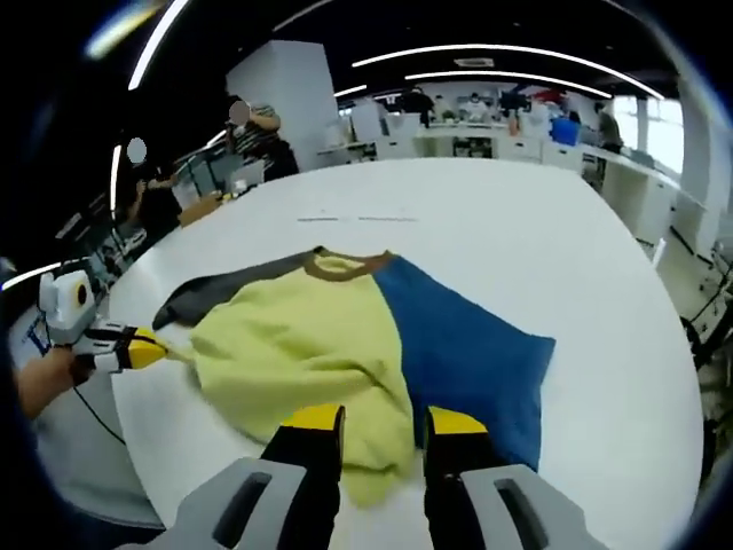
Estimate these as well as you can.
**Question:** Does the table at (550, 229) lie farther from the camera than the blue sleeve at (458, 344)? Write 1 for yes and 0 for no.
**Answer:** 1

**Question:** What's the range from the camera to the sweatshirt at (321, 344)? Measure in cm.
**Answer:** 20.5 cm, roughly.

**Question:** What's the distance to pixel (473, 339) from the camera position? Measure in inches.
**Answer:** It's about 7.6 in away.

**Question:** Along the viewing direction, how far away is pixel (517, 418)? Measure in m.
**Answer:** The camera is 0.106 m from pixel (517, 418).

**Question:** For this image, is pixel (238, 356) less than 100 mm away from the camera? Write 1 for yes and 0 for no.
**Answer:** 0

